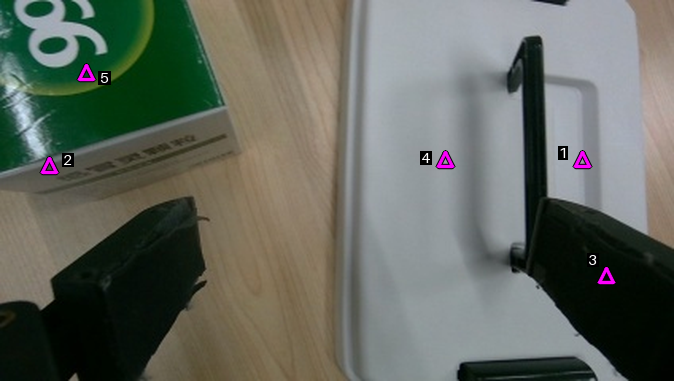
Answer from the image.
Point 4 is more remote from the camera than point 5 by 7.7 centimeters.
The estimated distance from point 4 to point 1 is 9.0 centimeters.
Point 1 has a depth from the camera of 20.0 centimeters.
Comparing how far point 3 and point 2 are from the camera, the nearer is point 3.
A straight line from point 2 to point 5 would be 3.0 centimeters long.
